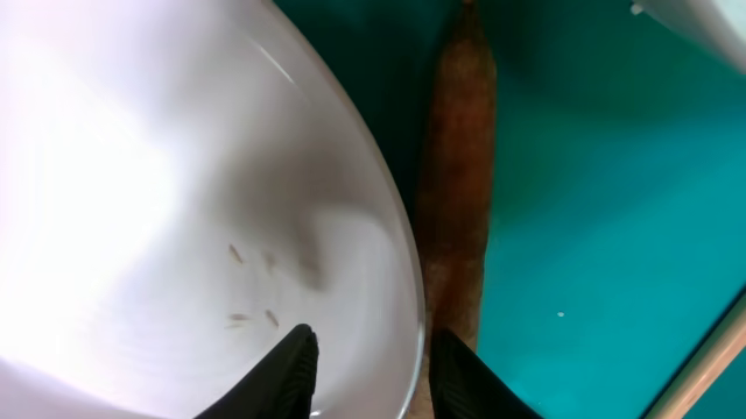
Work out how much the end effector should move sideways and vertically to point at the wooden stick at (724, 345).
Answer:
0.108 m to the right and 0.015 m down should do it.
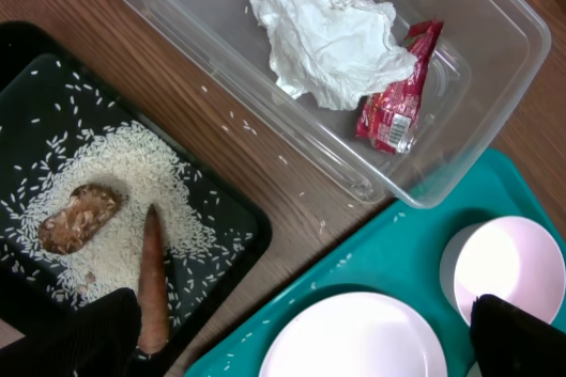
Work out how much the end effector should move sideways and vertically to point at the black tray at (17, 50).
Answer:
0.242 m to the left and 0.047 m up should do it.
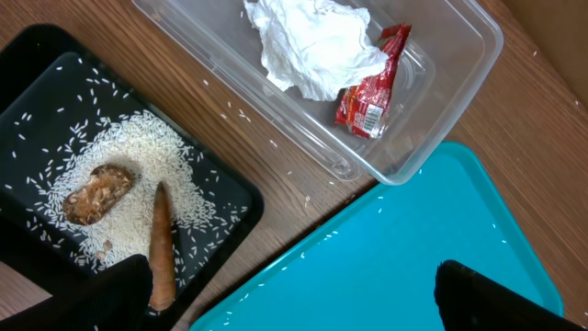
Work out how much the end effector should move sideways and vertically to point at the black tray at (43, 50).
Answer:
0.244 m to the left and 0.047 m up should do it.
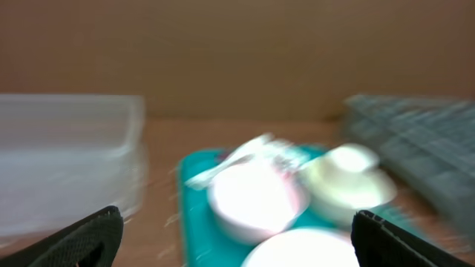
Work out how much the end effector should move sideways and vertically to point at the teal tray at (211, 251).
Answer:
0.031 m to the left and 0.178 m down should do it.
